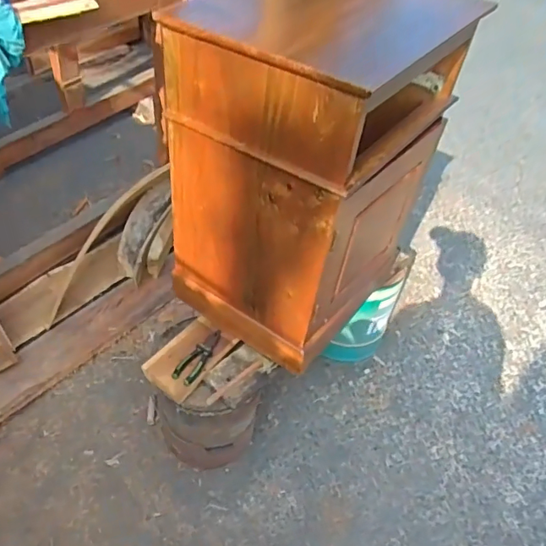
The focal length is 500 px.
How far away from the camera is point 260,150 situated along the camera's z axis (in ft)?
3.10

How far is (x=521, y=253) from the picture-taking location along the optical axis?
2.59 meters

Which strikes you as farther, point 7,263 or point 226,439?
point 7,263

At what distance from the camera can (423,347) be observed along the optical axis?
1923mm

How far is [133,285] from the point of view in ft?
6.33

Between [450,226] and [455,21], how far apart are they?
1649mm

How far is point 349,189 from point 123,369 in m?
1.14

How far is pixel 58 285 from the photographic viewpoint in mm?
1822

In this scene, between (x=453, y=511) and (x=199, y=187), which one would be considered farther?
(x=453, y=511)

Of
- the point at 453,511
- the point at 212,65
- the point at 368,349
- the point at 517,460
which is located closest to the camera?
the point at 212,65

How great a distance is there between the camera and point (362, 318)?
159.8 cm

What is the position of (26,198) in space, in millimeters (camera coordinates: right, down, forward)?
(-1171, -356, 2300)

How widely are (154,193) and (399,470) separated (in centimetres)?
141.0

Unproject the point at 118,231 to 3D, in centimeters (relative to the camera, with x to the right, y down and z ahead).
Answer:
(-62.2, -16.7, 197.2)

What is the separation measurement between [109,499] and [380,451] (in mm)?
851

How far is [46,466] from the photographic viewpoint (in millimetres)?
1417

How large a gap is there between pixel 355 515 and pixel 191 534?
0.47 metres

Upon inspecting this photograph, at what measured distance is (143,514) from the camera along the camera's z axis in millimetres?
1342

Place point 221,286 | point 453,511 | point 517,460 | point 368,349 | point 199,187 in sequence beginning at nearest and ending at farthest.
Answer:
1. point 199,187
2. point 221,286
3. point 453,511
4. point 517,460
5. point 368,349

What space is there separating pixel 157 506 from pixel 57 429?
1.399ft

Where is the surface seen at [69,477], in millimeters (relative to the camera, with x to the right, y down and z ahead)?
(-618, 623, 1406)

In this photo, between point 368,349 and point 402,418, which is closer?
point 402,418

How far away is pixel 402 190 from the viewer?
1.21 meters
